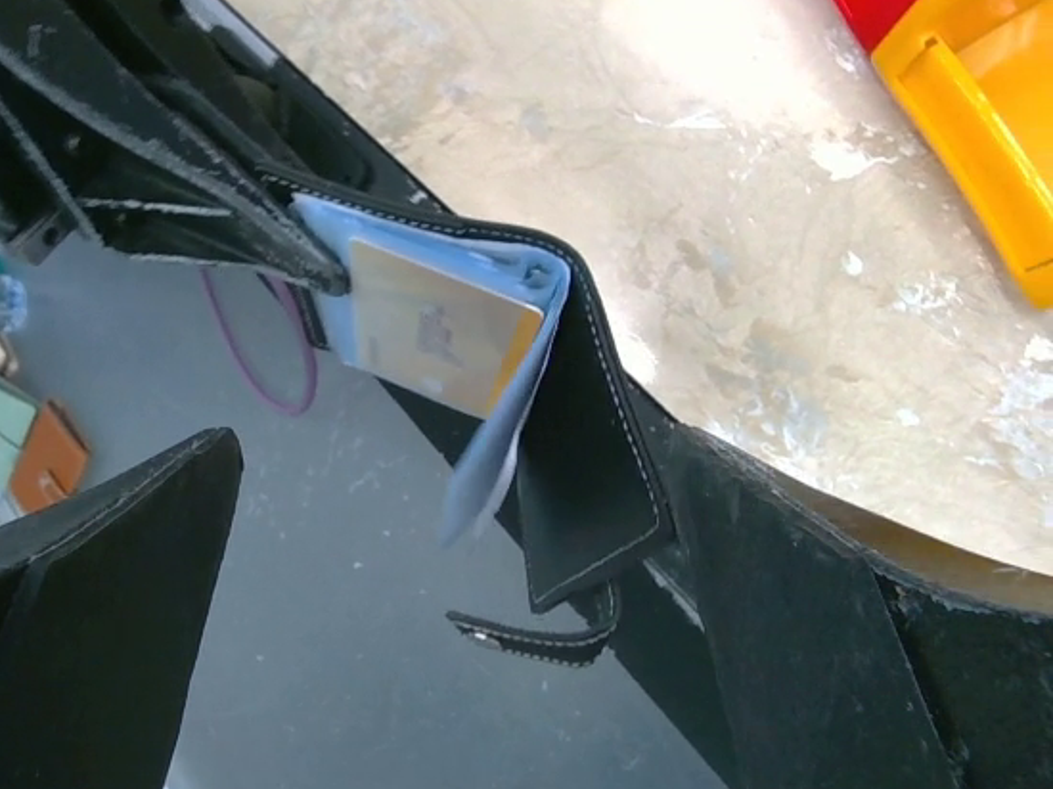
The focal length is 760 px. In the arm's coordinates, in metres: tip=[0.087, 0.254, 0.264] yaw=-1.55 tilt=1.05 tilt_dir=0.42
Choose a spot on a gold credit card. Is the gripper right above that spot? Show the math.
Gold credit card: pixel (437, 334)
Spot straight below the gripper: (566, 433)
Gap right in the image ≈ -0.041 m
Gap up in the image ≈ 0.027 m
Image right, in the arm's axes = (cos(yaw), sin(yaw)) = (cos(-1.55), sin(-1.55)) = (0.021, -1.000)
Image up, in the arm's axes = (-sin(yaw), cos(yaw)) = (1.000, 0.021)
Move = gap right × image right + gap up × image up = -0.041 × (0.021, -1.000) + 0.027 × (1.000, 0.021) = (0.026, 0.042) m
New position = tip + move = (0.087, 0.254) + (0.026, 0.042) = (0.113, 0.296) m
Length of the move = √(0.026² + 0.042²) = 0.049 m
Lined up (within 0.02 m)? 0.049 ≥ 0.02, so no
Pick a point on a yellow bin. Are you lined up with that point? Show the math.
Yellow bin: pixel (965, 60)
Spot straight below the gripper: (566, 433)
Gap right in the image ≈ 0.089 m
Gap up in the image ≈ 0.145 m
Image right, in the arm's axes = (cos(yaw), sin(yaw)) = (cos(-1.55), sin(-1.55)) = (0.021, -1.000)
Image up, in the arm's axes = (-sin(yaw), cos(yaw)) = (1.000, 0.021)
Move = gap right × image right + gap up × image up = 0.089 × (0.021, -1.000) + 0.145 × (1.000, 0.021) = (0.147, -0.086) m
New position = tip + move = (0.087, 0.254) + (0.147, -0.086) = (0.234, 0.168) m
Length of the move = √(0.147² + (-0.086)²) = 0.170 m
Lined up (within 0.02 m)? 0.170 ≥ 0.02, so no
